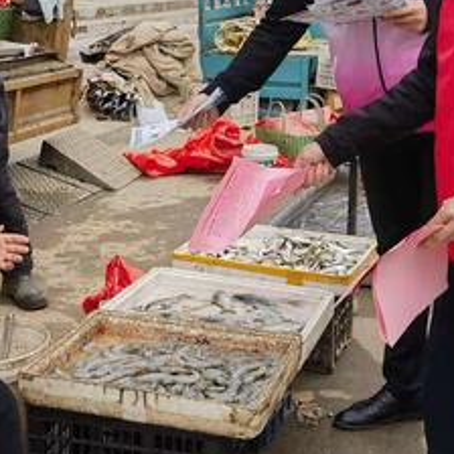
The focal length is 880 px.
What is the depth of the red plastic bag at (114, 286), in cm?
407.4
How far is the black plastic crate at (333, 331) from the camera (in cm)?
367.6
